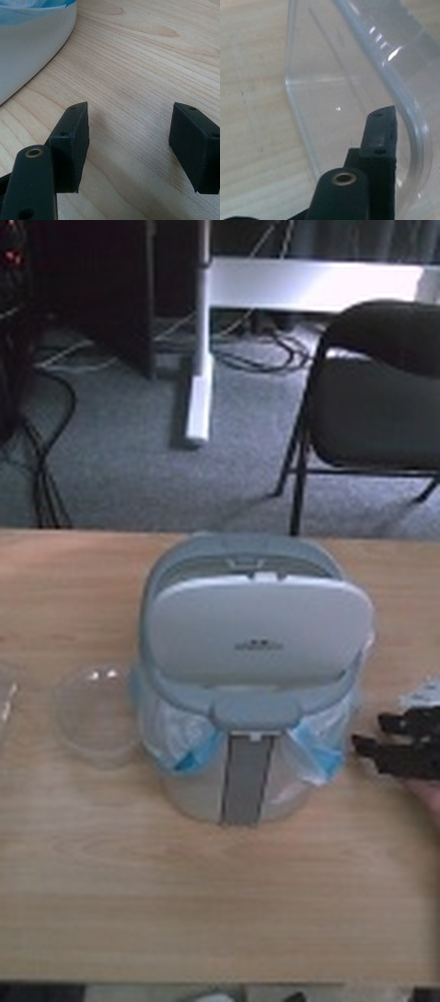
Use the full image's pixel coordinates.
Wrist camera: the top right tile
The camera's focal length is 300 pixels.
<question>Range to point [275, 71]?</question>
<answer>288 millimetres from the camera.</answer>
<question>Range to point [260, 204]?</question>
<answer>204 millimetres from the camera.</answer>
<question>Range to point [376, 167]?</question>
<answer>76 millimetres from the camera.</answer>
